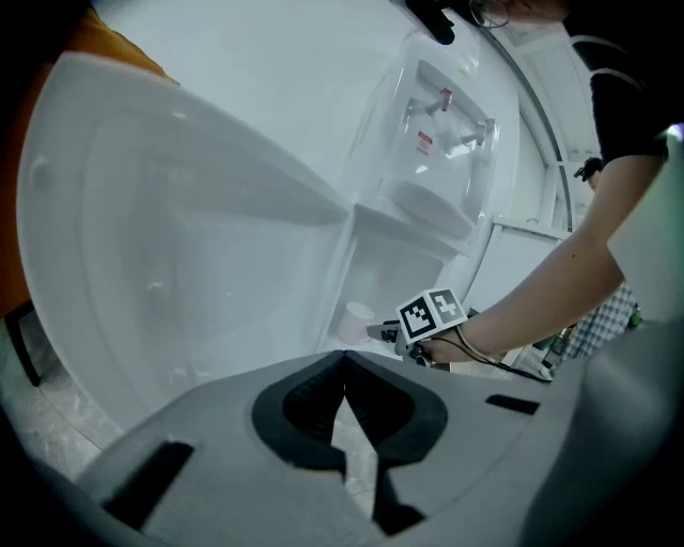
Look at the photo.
Which one is closer to the lens, point (437, 158) or point (412, 312), in this image? Answer in a sentence. Answer: Point (412, 312) is nearer.
Point (372, 282) is how far from the camera, in cm? No need to be exact. Tell me briefly. Answer: Roughly 34 cm from the viewpoint.
whether point (417, 401) is farther from the viewer than point (419, 189) Answer: no
Determine whether point (462, 159) is positioned at a distance of less than 60 cm from the camera. Answer: yes
camera to point (424, 133) distance pls
I need it in cm. No need to be exact. Tell me briefly. Answer: Somewhere near 23 cm.
